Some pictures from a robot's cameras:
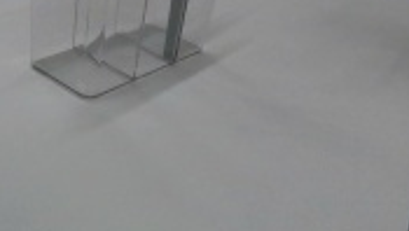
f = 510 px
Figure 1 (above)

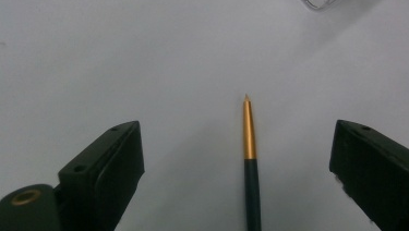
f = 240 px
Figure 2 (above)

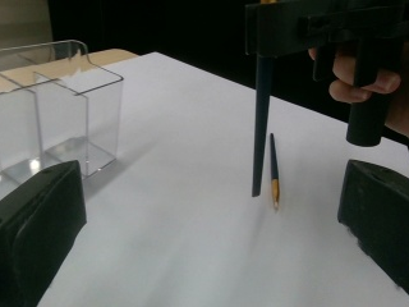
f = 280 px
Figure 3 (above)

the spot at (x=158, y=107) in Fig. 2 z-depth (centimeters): 15.3
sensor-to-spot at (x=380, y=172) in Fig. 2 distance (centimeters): 7.1
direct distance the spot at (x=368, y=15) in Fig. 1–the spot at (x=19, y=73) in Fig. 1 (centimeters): 36.4
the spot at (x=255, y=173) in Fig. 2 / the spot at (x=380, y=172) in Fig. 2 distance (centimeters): 7.3
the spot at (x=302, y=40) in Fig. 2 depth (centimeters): 16.3
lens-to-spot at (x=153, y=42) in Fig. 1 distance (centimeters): 33.8
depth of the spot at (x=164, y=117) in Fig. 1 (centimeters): 31.3
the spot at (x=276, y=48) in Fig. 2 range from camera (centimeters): 16.2
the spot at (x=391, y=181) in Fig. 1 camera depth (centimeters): 30.8
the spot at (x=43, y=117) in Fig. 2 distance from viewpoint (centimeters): 15.2
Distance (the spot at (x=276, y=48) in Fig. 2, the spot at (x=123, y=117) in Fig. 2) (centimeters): 11.2
